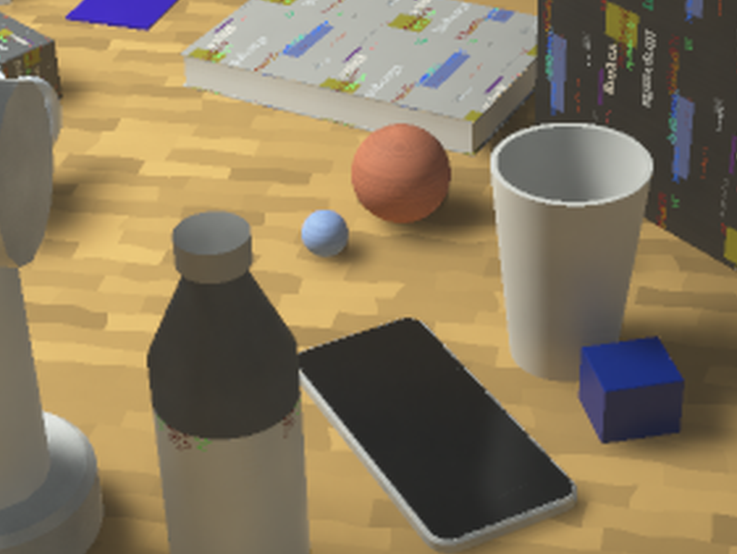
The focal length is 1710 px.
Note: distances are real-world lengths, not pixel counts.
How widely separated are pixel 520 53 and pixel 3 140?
20.71 inches

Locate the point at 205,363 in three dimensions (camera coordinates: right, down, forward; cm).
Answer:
(-6.2, 3.3, 64.9)

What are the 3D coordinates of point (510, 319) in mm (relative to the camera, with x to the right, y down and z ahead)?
(70, 21, 866)

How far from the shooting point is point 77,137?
1.08 metres

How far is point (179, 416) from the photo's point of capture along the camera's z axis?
2.168ft

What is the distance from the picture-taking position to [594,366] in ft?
2.71

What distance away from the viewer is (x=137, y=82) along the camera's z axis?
1140mm

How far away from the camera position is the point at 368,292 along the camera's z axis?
0.93m

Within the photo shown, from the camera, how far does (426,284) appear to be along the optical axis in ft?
3.08

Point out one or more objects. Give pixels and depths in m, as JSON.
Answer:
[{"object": "book", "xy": [371, 59], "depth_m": 1.105}, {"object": "phone", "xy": [434, 437], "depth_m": 0.822}]

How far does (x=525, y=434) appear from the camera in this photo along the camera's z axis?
82.2cm

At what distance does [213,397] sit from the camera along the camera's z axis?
65.1 centimetres
